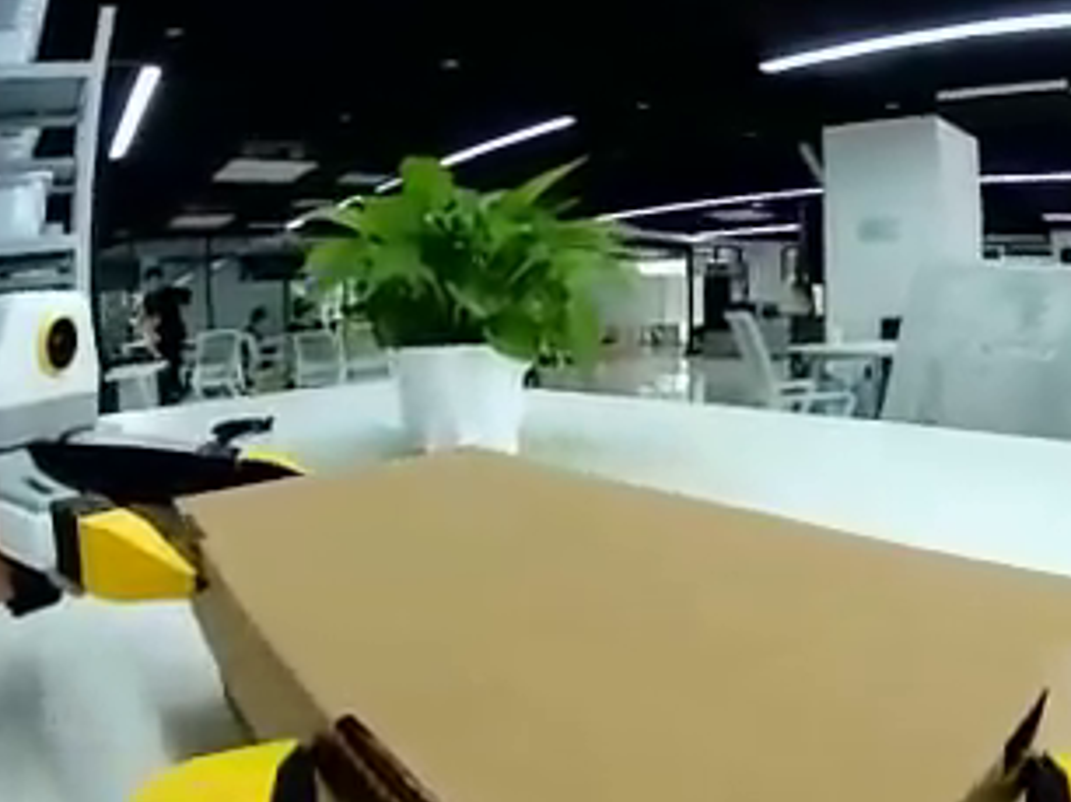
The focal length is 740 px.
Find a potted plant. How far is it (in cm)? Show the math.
Location: (481, 285)
Edge pixels: (388, 348), (597, 221)
Size in the image = √((597 - 388)² + (348 - 221)²) = 245 px
Actual size ≈ 26.6 cm
Depth = focal length · actual size / size in the image = 740 · 26.6 / 245 = 80.3 cm
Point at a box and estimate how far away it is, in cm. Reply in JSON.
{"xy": [666, 758], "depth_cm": 10.5}
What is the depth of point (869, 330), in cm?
516.3
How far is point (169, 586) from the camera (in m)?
0.194
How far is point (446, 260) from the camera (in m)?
0.727
